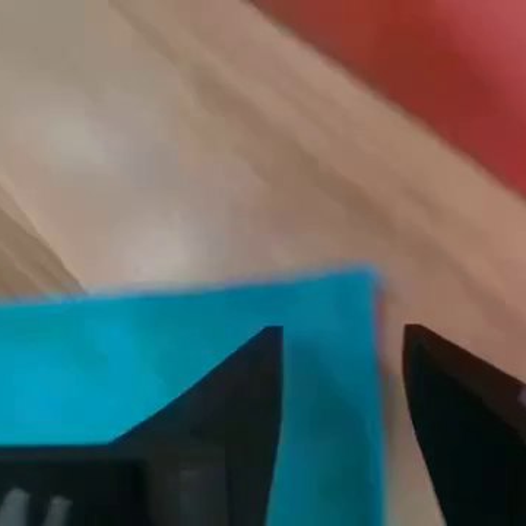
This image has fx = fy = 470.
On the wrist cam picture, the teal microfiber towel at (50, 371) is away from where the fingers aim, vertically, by 0.6in down.
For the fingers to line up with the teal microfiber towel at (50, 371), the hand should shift 3.1in left.
